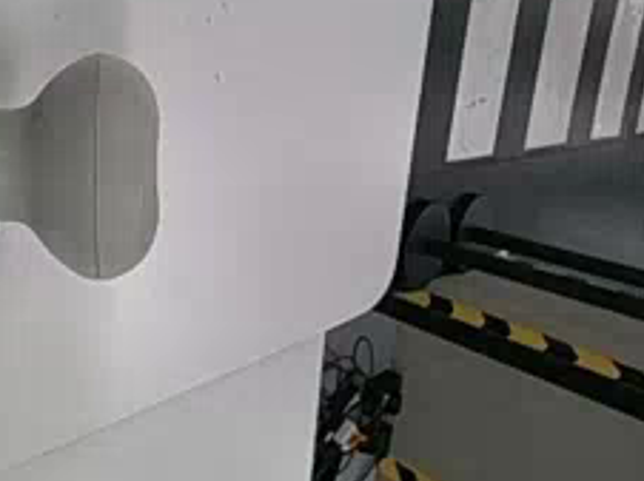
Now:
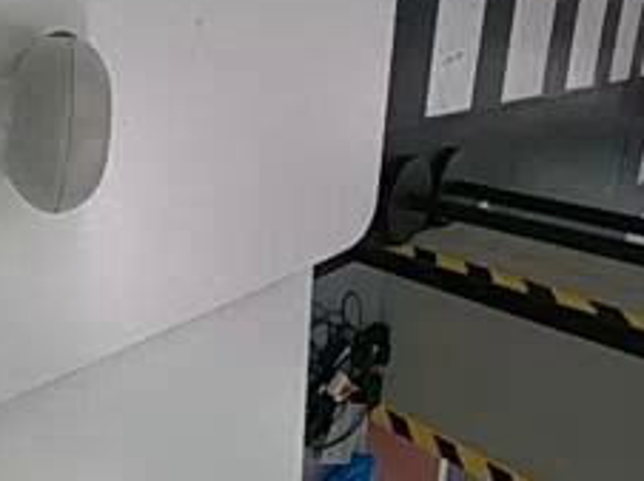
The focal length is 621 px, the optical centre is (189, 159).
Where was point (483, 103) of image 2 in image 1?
[505, 149]
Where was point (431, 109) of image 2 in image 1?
[452, 154]
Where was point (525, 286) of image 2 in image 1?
[545, 342]
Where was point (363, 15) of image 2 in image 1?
[390, 71]
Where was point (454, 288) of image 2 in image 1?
[467, 341]
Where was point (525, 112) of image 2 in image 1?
[548, 160]
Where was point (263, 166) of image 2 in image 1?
[278, 227]
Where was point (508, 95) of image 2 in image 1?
[532, 142]
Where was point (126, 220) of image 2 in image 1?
[128, 285]
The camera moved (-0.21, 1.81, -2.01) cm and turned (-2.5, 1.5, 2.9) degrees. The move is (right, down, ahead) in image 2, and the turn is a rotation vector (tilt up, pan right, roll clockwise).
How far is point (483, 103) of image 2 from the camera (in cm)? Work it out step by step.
Same point in image 1: (505, 149)
Lens distortion: small
With the camera's turn undone = (505, 149) rotated by (2.5, -1.5, -2.9) degrees = (484, 107)
Disparity in y = 107 − 103 = 4 px, too small to triangulate
Depth by eye ≈ 260.9 cm
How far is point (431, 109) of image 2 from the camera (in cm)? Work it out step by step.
Same point in image 1: (452, 154)
Lens distortion: small
With the camera's turn undone = (452, 154) rotated by (2.5, -1.5, -2.9) degrees = (432, 114)
Disparity in y = 114 − 109 = 5 px, too small to triangulate
Depth by eye ≈ 228.6 cm
